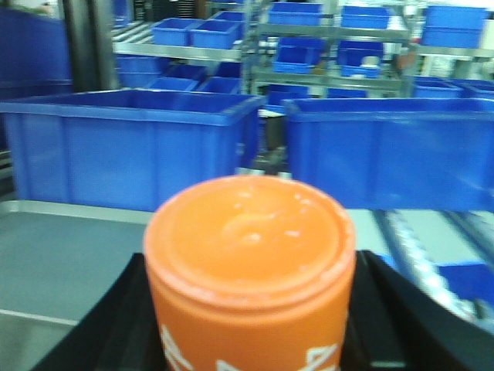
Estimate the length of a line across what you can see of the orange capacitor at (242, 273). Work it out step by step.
True size ≈ 4.4 cm
Endpoints: (147, 273), (354, 273)
Size in pixels = 354 − 147 = 207 px
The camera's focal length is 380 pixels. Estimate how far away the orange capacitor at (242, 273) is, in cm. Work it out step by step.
Depth = focal length × true size / size in pixels = 380 × 4.4 / 207 = 8.1 cm
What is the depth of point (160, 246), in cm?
8.1
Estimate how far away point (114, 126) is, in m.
0.550
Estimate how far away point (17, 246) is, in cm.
47.7
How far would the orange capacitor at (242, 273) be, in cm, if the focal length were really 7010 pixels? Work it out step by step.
Depth = focal length × true size / size in pixels = 7010 × 4.4 / 207 = 149.0 cm
